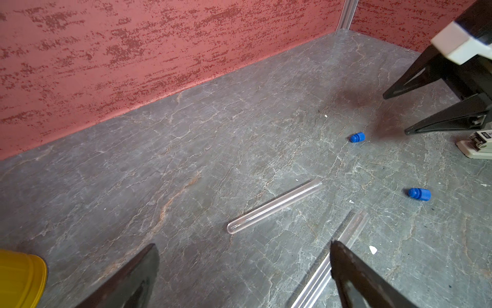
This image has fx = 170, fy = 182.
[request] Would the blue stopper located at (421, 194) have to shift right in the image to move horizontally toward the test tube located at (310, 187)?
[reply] No.
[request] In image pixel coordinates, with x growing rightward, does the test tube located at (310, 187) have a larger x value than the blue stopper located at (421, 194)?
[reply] No.
